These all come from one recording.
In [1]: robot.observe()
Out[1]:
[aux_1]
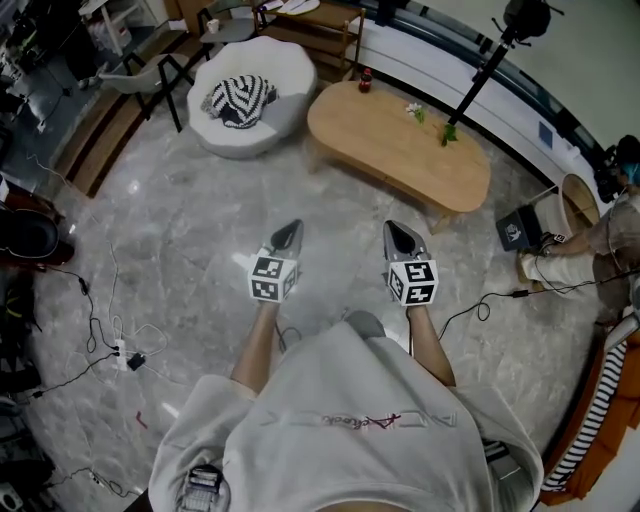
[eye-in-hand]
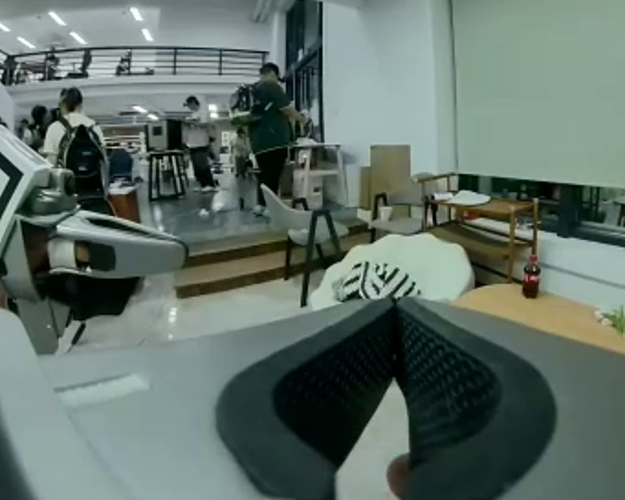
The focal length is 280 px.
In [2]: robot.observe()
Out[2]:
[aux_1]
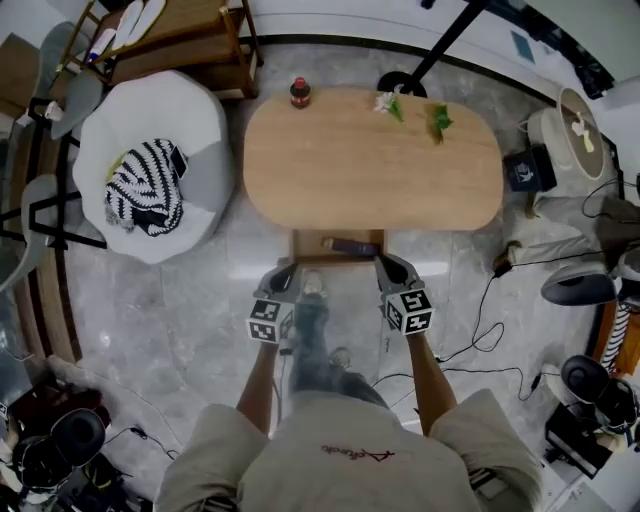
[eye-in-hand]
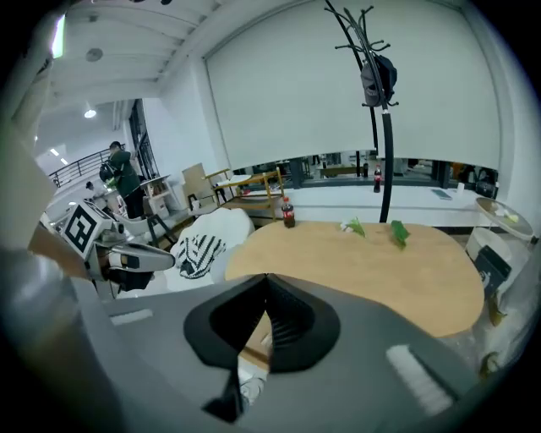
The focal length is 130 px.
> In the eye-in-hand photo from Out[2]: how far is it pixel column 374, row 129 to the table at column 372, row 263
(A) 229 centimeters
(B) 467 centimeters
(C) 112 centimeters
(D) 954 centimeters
(C) 112 centimeters
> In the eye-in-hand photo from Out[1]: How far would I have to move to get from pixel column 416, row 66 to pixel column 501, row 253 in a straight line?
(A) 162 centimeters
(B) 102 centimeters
(A) 162 centimeters
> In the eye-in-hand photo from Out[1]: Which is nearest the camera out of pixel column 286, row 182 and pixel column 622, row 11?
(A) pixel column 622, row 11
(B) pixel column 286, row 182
(A) pixel column 622, row 11
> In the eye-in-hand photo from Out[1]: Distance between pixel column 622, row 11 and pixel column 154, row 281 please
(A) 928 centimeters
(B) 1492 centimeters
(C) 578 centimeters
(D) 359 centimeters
(D) 359 centimeters
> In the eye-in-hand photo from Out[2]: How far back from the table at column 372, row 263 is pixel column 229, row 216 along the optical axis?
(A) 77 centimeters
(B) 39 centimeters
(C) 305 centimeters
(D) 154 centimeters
(A) 77 centimeters
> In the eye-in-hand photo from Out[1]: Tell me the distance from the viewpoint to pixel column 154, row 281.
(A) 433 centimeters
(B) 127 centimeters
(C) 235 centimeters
(C) 235 centimeters
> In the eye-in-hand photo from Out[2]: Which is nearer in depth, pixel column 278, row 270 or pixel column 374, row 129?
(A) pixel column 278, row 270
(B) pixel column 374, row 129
(A) pixel column 278, row 270
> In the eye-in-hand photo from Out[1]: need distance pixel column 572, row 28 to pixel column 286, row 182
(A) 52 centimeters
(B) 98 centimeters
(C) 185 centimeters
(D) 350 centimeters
(D) 350 centimeters
